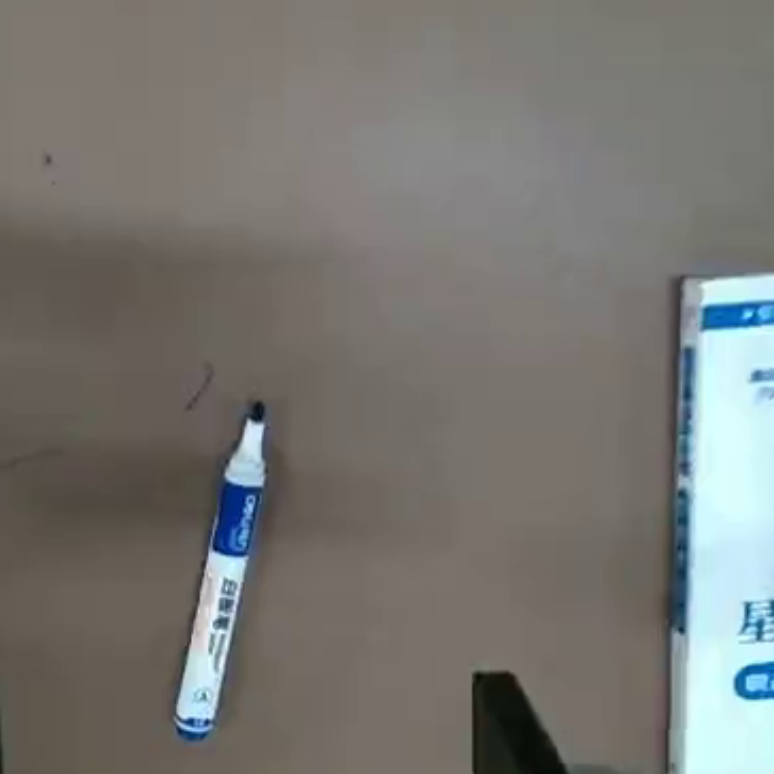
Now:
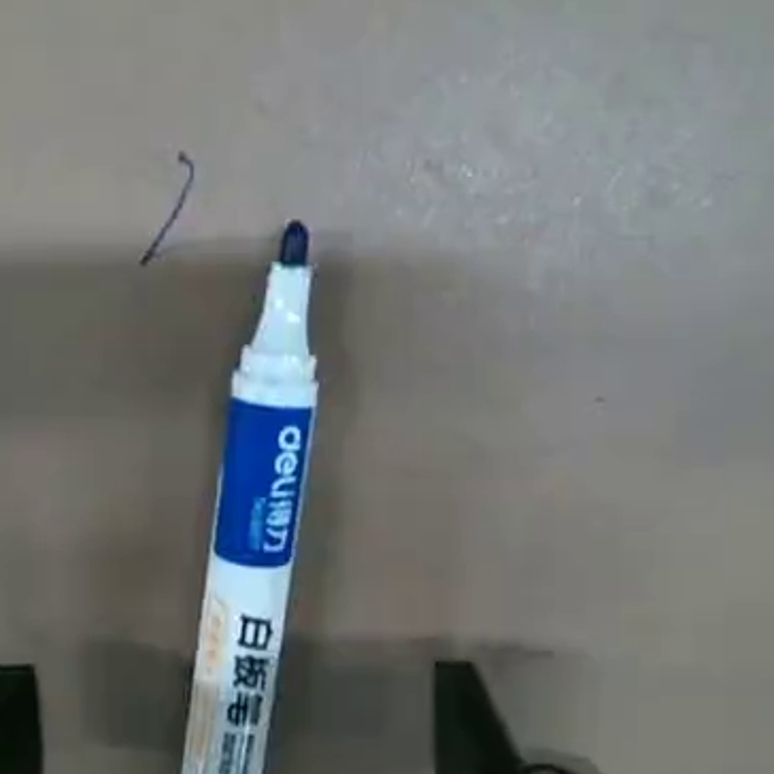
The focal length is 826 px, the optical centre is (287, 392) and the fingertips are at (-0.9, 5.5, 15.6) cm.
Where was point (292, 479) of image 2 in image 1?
[250, 518]
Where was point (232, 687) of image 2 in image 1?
[216, 612]
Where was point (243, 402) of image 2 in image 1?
[230, 483]
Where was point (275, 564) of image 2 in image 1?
[240, 556]
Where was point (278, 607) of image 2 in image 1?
[240, 576]
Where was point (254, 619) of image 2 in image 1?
[229, 580]
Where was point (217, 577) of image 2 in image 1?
[213, 560]
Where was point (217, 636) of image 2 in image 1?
[211, 588]
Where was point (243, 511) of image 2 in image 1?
[227, 532]
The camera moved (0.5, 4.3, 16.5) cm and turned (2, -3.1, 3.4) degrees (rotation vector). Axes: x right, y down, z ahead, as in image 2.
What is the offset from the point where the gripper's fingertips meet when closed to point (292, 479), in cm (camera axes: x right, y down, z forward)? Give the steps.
Match in image 1: (250, 518)
Lens distortion: small
With the camera's turn undone = (250, 518) rotated by (-2, 3.1, -3.4) degrees = (303, 548)
Disparity in y = 548 - 479 = 69 px
Pixels from centre = 548 - 392 = 156 px
Depth = (focal length × move down - pixels from centre × move ahead) / disparity = (826 × 4.3 - 156 × 16.5) / 69 = (3551.8 - 2574) / 69 = 977.8 / 69 = 14.2 cm
Right of the camera = (x - centre x) × depth / focal length = (292 - 287) × 14.2 / 826 = 0.1 cm
Down from the camera = (y - centre y) × depth / focal length = (479 - 392) × 14.2 / 826 = 1.5 cm
Offset = (right, down, depth) - fingertips = (0.1, 1.5, 14.2) - (-0.9, 5.5, 15.6) = (1.0, -4.0, -1.4) cm
Would the fingertips close on that exact spot? no
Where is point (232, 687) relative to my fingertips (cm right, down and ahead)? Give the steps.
Match in image 1: (216, 612)
Lens distortion: small
With the camera's turn undone = (216, 612) rotated by (-2, 3.1, -3.4) degrees = (274, 645)
Disparity in x = 274 - 232 = 42 px
Pixels from centre = 274 - 287 = -13 px
Depth = (focal length × move right - pixels from centre × move ahead) / disparity = (826 × 0.5 - (-13) × 16.5) / 42 = (413 - (-214.5)) / 42 = 627.5 / 42 = 14.9 cm
Right of the camera = (x - centre x) × depth / focal length = (232 - 287) × 14.9 / 826 = -1.0 cm
Down from the camera = (y - centre y) × depth / focal length = (687 - 392) × 14.9 / 826 = 5.3 cm
Offset = (right, down, depth) - fingertips = (-1.0, 5.3, 14.9) - (-0.9, 5.5, 15.6) = (-0.1, -0.2, -0.7) cm
Would the fingertips close on that exact spot? yes
